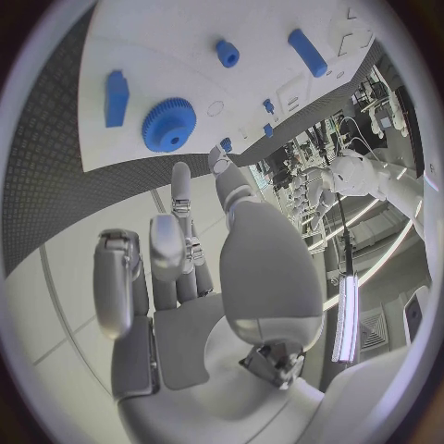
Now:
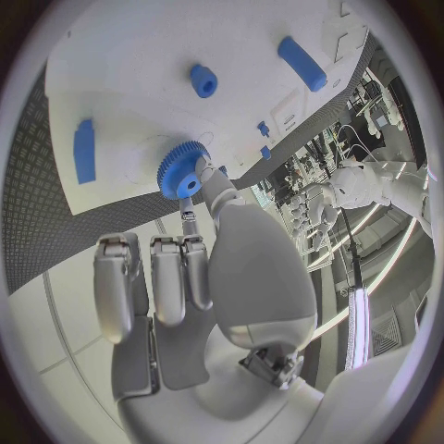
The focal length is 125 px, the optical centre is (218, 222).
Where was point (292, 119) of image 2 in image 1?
[296, 101]
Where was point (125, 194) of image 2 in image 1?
[136, 154]
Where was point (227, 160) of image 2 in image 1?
[232, 131]
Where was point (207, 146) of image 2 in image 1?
[216, 115]
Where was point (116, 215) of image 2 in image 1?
[123, 177]
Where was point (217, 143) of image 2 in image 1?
[226, 114]
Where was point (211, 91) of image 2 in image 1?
[232, 62]
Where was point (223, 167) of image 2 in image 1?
[227, 139]
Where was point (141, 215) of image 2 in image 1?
[147, 181]
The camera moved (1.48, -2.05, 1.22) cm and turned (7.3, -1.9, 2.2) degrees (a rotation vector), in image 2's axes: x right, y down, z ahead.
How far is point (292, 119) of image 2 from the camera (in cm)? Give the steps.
Match in image 1: (296, 101)
Lens distortion: too large to triangulate
Depth by eye ≈ 19.0 cm
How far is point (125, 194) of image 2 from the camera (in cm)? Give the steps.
Match in image 1: (136, 154)
Lens distortion: too large to triangulate
Depth by eye ≈ 13.0 cm
